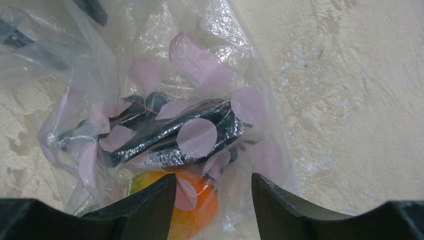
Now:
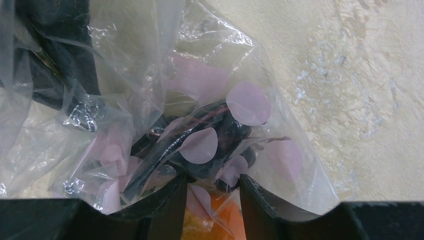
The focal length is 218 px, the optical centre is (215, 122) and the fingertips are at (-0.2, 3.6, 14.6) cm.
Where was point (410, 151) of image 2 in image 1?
[380, 133]
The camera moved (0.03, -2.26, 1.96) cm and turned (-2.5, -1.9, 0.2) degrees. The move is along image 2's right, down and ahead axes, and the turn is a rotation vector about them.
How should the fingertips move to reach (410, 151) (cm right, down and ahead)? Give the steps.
Match in image 1: (380, 133)
Lens distortion: small
Without the rotation = (380, 133) rotated by (2.5, 1.9, -0.2) degrees = (391, 123)
Shift in y = 123 − 151 = -28 px
Pixels from centre = 123 − 122 = 1 px
Depth = (focal length × move down − pixels from centre × move ahead) / shift = (218 × (-2.26) − 1 × 1.96) / (-28) = (-492.68 − 1.96) / (-28) = -494.64 / (-28) = 17.7 cm
Right of the camera ≈ 16.1 cm
Down from the camera ≈ 2.4 cm
Offset = (right, down, depth) − fingertips = (16.1, 2.4, 17.7) − (-0.2, 3.6, 14.6) = (16.3, -1.2, 3.1) cm
Would the fingertips close on that exact spot? no
